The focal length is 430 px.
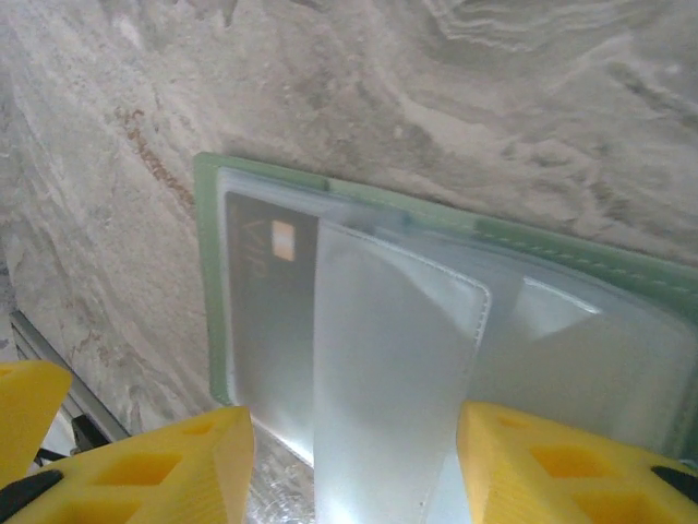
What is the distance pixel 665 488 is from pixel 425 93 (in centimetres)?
8.3

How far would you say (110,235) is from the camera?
0.24m

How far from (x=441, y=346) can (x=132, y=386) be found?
0.25 meters

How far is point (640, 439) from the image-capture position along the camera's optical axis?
0.07 metres

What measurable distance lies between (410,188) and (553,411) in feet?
0.19

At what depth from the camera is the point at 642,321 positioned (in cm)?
7.2

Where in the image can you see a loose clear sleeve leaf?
[393, 371]

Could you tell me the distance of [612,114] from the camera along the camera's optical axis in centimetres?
7.4

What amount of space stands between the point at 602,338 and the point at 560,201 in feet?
0.09

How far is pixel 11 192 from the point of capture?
35.9cm

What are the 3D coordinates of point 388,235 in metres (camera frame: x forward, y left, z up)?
(0.094, -0.008, 0.006)

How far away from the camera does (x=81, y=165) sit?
241mm

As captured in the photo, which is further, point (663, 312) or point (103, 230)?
point (103, 230)

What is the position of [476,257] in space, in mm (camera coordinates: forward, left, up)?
(84, -25, 1)

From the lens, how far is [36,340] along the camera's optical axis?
434 mm

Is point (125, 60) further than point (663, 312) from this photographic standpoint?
Yes

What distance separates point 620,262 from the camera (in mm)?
78

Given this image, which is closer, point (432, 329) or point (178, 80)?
point (432, 329)
